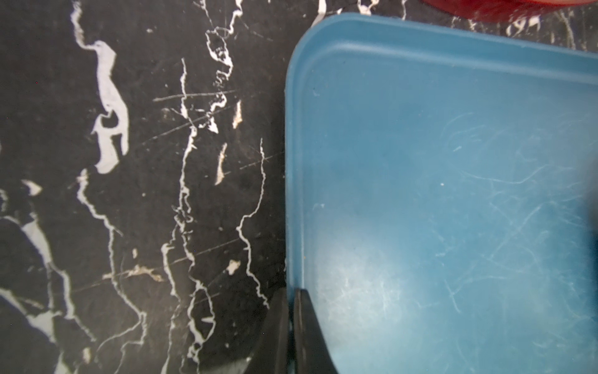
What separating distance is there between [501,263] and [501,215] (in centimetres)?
2.6

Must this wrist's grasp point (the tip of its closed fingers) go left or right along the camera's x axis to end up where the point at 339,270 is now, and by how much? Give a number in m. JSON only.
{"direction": "right", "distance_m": 0.023}

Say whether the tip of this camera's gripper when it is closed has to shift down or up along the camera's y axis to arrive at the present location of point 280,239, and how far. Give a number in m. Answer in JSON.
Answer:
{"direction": "up", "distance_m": 0.024}

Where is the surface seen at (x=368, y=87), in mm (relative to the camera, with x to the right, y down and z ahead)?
(41, -47, 111)

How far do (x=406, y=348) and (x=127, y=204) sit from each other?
0.497 ft

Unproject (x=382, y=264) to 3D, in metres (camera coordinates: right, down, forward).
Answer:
(0.047, 0.040, 0.109)

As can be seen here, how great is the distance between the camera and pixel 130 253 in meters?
0.091

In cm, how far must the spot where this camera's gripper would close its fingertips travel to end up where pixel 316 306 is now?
1.4

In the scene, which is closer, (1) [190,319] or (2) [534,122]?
(1) [190,319]

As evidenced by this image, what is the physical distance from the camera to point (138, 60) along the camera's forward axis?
9.2cm

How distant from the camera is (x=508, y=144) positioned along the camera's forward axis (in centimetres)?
12.4

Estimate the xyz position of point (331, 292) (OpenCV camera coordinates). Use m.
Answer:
(0.019, 0.051, 0.104)

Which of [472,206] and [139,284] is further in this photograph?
[472,206]

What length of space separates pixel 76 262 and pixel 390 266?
0.143 metres

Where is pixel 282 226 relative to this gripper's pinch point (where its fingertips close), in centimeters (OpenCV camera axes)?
(-0.5, -3.0, 0.9)

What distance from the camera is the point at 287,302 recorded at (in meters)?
0.080

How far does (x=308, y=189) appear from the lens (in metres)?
0.104

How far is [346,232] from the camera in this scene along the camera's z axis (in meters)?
0.106

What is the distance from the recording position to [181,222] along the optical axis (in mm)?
95

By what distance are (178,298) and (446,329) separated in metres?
0.139

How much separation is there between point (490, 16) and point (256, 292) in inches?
7.91

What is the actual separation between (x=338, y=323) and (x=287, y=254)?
4.3 centimetres

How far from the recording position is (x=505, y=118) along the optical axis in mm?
125

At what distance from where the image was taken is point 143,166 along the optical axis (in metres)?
0.092

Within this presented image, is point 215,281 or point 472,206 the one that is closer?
point 215,281
